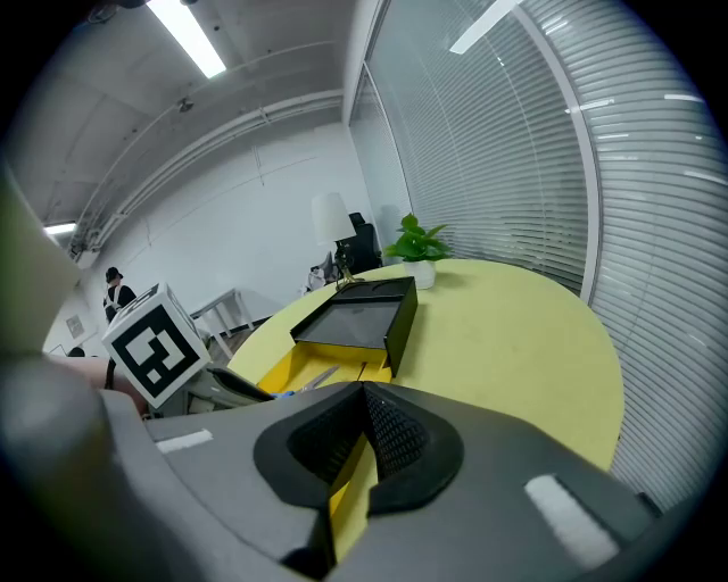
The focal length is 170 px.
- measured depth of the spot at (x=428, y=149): 0.76 meters
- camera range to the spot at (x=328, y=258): 2.27 meters
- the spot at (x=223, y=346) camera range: 1.71 meters
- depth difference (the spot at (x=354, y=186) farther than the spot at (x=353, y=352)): 1.93 meters
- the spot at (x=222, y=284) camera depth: 2.30 meters
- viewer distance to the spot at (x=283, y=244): 2.33 meters
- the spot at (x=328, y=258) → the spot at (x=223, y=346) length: 1.76 meters
